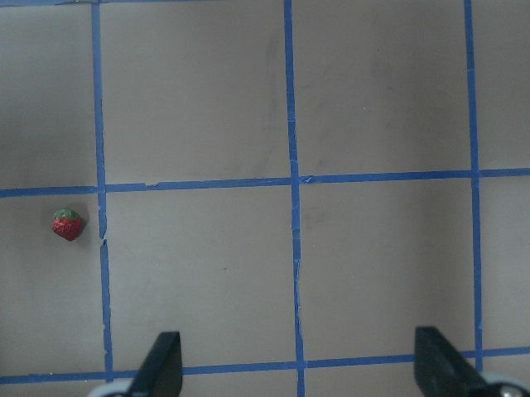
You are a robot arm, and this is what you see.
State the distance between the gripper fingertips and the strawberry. 0.387 meters
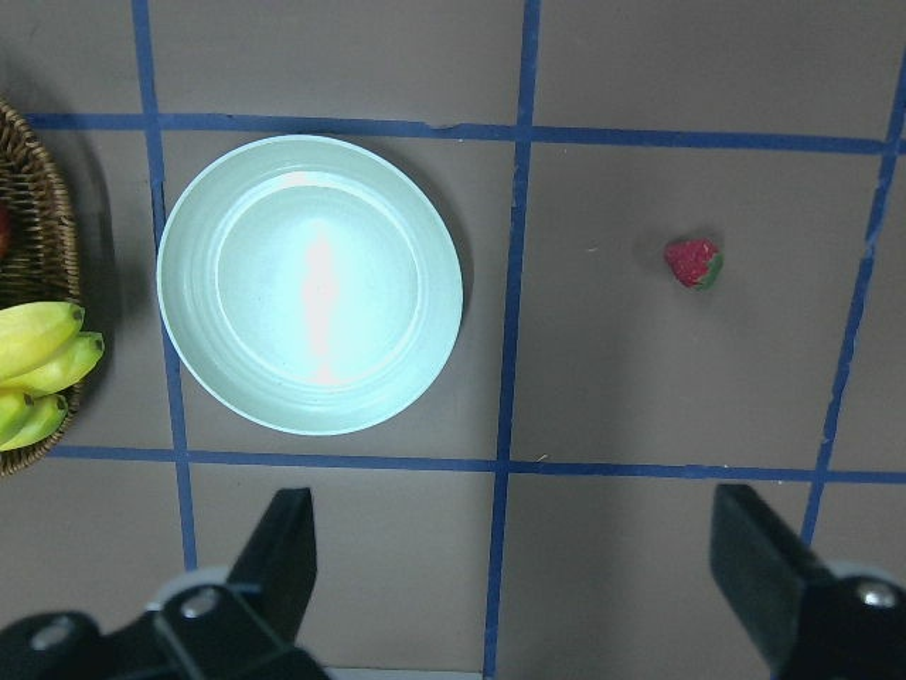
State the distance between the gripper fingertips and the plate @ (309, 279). 0.318 meters
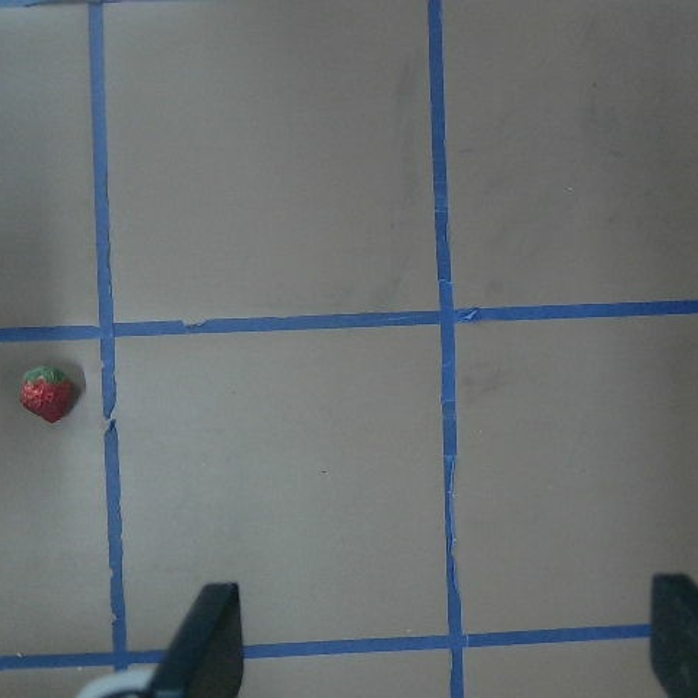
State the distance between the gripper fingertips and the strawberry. 0.384 meters
